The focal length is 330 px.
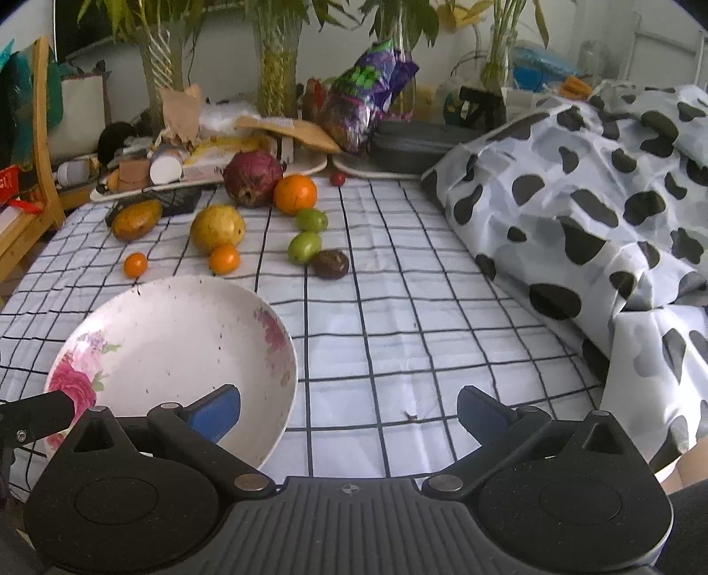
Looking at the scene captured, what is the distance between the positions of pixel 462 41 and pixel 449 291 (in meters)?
1.07

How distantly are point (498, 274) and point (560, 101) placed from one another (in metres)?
0.31

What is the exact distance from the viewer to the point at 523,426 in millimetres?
77

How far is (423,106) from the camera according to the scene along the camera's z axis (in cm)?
68.3

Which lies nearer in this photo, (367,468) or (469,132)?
(367,468)

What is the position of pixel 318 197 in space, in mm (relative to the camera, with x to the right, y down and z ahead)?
(-44, -152, 434)

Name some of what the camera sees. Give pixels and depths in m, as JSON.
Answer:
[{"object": "white floral plate", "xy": [177, 335], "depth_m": 0.247}, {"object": "cow-print cloth", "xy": [597, 212], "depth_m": 0.310}, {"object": "dark red dragon fruit", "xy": [252, 178], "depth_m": 0.366}, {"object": "dark passion fruit", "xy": [331, 264], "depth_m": 0.308}, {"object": "grey case", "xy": [420, 144], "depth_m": 0.430}, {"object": "yellow mango", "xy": [216, 228], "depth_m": 0.305}]

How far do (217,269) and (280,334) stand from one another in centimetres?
12.4

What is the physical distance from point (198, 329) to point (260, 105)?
1.587 ft

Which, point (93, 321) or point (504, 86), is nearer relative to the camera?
point (93, 321)

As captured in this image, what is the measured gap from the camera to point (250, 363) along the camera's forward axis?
9.14 inches

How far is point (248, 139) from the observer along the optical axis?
50.4cm

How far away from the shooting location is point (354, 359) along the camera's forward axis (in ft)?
0.82

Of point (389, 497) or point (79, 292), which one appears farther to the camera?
point (79, 292)

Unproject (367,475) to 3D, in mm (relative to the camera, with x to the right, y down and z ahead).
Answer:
(10, 103, 186)

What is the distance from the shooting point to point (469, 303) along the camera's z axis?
0.30 m

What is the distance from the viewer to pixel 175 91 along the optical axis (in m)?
0.43

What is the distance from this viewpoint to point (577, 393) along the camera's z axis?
9.03 inches
